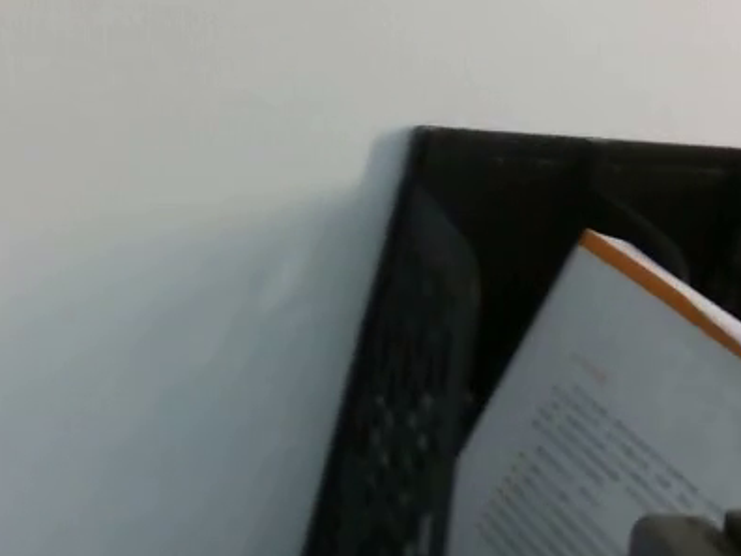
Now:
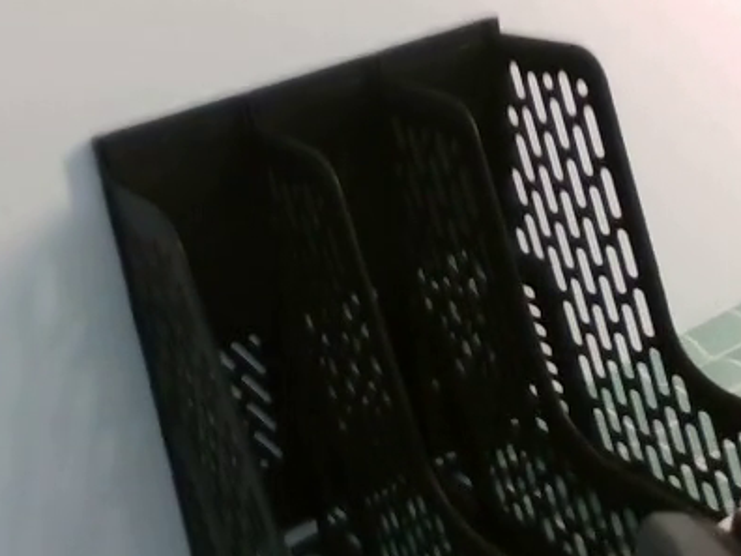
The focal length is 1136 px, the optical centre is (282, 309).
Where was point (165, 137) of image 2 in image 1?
[492, 155]
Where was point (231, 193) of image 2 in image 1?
[527, 242]
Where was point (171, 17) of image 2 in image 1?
[562, 28]
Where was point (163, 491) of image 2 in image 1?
[299, 508]
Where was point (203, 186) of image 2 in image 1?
[503, 222]
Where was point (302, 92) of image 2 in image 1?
[657, 167]
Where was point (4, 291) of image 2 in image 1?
[247, 244]
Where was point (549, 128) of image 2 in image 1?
out of view
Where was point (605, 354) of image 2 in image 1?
out of view
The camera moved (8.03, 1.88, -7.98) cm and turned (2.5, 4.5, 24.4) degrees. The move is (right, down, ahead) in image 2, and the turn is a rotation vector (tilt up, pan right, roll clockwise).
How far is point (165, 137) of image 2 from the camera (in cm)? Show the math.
Match in image 1: (492, 155)
Lens distortion: small
Corrected for the turn = (492, 155) rotated by (-2.5, -4.5, -24.4) degrees = (332, 152)
Shift in x = 332 - 165 = 167 px
Pixels from centre = 332 - 282 = 50 px
Depth = (focal length × move right - pixels from centre × move ahead) / shift = (1136 × 8.03 - 50 × (-7.98)) / 167 = (9122.08 - (-399)) / 167 = 9521.08 / 167 = 57.0 cm
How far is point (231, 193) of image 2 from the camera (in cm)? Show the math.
Match in image 1: (527, 242)
Lens distortion: small
Corrected for the turn = (527, 242) rotated by (-2.5, -4.5, -24.4) degrees = (399, 216)
Shift in x = 399 - 231 = 168 px
Pixels from centre = 399 - 282 = 117 px
Depth = (focal length × move right - pixels from centre × move ahead) / shift = (1136 × 8.03 - 117 × (-7.98)) / 168 = (9122.08 - (-933.66)) / 168 = 10055.74 / 168 = 59.9 cm
